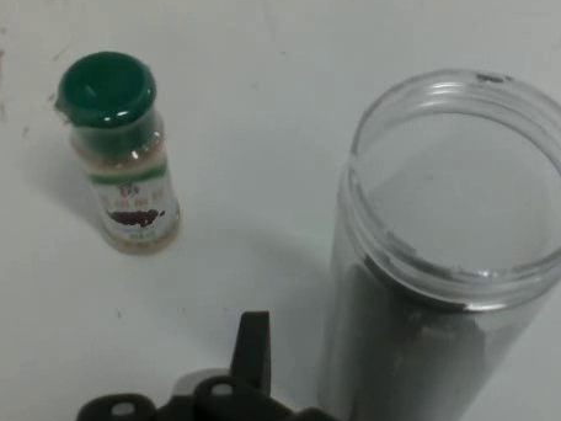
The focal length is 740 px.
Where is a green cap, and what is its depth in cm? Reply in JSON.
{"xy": [108, 88], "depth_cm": 28.8}
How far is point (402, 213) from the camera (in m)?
0.18
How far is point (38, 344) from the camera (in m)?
0.34
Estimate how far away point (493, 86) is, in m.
0.20
